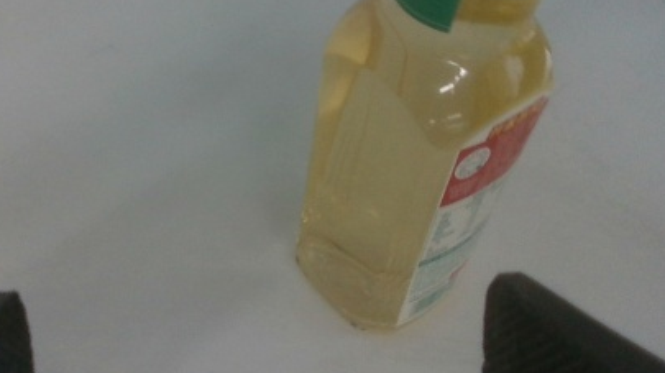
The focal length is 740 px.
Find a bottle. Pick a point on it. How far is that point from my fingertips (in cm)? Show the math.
Where the fingertips would meet: at (264, 340), depth ≈ 11.9 cm
Bottle: at (439, 74), depth ≈ 21.0 cm
Forward = object depth - fingertip depth = 21.0 - 11.9 = 9.1 cm
Right of the fingertips ≈ 5.2 cm
Down from the fingertips ≈ -5.1 cm
Straight-line distance = √(forward² + right² + down²) = √(9.1² + 5.2² + (-5.1)²) = 11.7 cm
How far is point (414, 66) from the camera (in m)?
0.21
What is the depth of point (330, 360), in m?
0.29
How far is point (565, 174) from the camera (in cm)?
36.5
